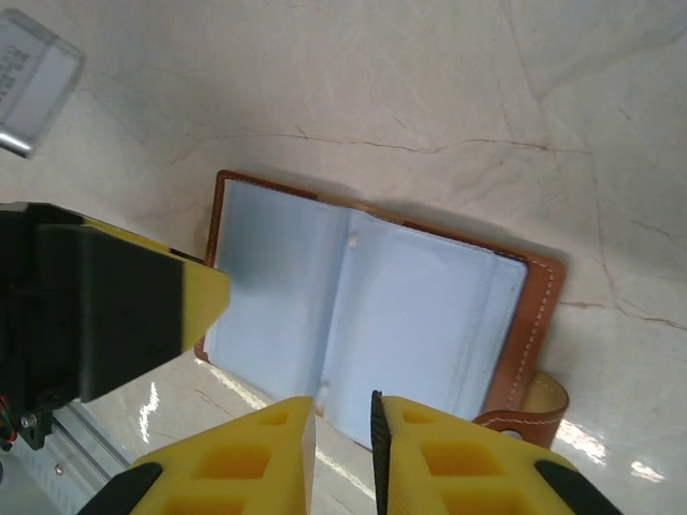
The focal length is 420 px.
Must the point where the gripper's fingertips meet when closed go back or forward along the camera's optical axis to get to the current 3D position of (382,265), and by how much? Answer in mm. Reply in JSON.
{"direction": "forward", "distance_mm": 71}

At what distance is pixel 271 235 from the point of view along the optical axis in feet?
0.62

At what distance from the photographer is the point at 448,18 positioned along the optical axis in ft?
0.48

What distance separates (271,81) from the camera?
190mm

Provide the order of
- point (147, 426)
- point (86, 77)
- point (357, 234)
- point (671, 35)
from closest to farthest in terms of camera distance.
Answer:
1. point (671, 35)
2. point (357, 234)
3. point (86, 77)
4. point (147, 426)

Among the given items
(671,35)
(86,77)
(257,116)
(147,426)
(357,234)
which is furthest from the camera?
(147,426)

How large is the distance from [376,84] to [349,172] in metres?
0.04

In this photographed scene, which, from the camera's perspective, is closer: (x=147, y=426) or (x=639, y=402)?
(x=639, y=402)

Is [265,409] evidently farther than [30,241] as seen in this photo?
No

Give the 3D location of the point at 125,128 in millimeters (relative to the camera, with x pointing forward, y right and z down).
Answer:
(248, -126, -78)

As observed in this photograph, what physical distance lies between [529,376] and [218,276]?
0.13 meters

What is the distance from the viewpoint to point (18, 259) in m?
0.13

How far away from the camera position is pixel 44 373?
0.14 m

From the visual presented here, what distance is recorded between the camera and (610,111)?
12.8 centimetres

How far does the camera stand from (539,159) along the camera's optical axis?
0.459 ft

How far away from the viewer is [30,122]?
142mm

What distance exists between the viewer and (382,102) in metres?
0.17

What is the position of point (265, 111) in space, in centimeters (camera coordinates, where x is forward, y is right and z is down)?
(19.4, -3.4, -6.8)

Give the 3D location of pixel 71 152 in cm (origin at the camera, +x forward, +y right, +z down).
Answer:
(28.1, -17.9, -7.1)

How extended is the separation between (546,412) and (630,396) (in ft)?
0.10

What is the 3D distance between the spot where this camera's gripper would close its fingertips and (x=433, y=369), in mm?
76

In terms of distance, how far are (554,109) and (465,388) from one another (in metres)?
0.10

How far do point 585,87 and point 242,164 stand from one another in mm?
146

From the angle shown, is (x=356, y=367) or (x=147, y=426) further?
(x=147, y=426)

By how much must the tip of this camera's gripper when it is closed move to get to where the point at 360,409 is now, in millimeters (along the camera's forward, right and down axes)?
(86, 8, 29)

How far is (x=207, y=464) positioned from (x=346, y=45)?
158 mm

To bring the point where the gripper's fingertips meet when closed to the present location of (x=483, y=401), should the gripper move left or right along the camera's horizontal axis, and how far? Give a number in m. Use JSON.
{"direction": "right", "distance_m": 0.052}
